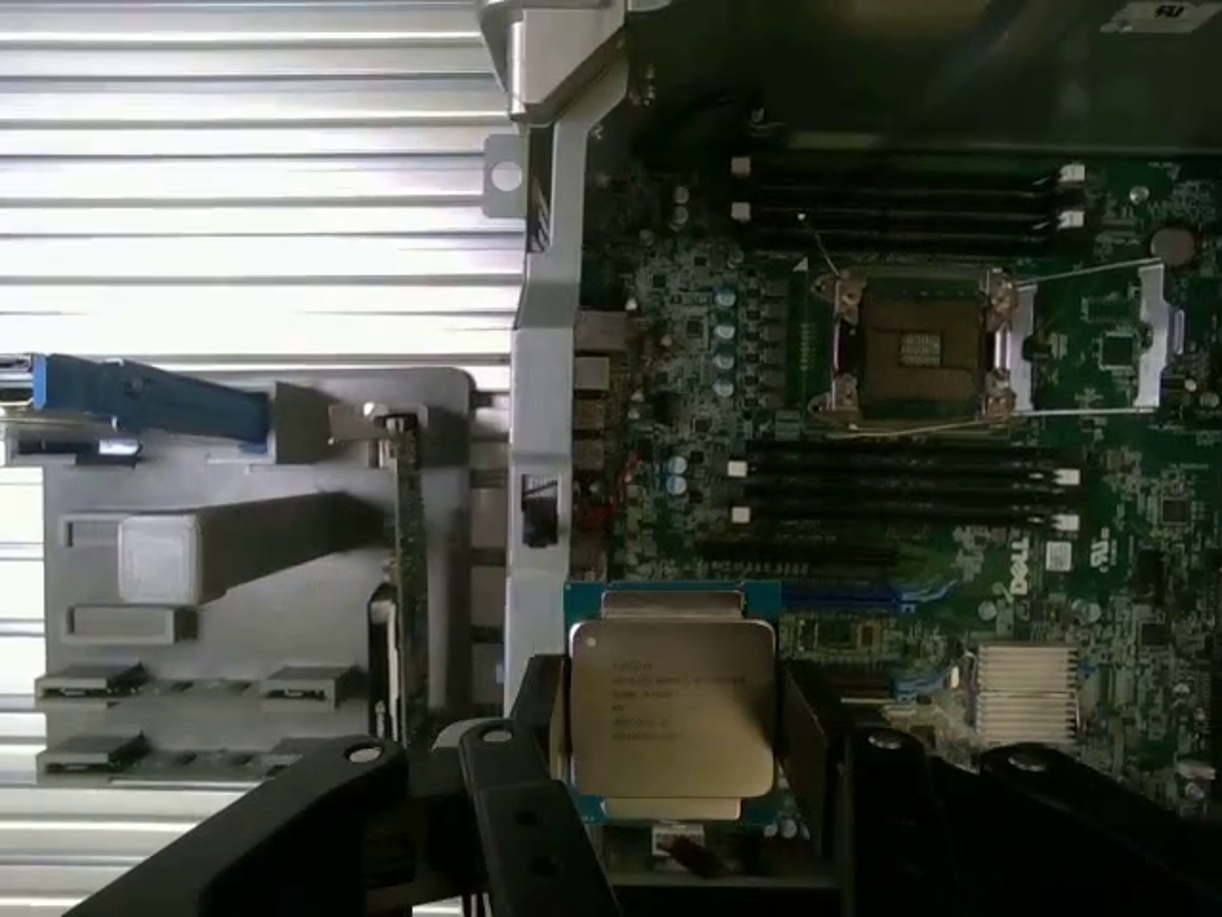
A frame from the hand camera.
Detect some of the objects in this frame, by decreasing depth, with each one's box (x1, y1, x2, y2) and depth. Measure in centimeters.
1. gray plastic tool tray: [36, 369, 472, 781]; 36.9 cm
2. green computer motherboard: [575, 157, 1222, 814]; 35.2 cm
3. silver heat sink: [976, 642, 1079, 747]; 34.6 cm

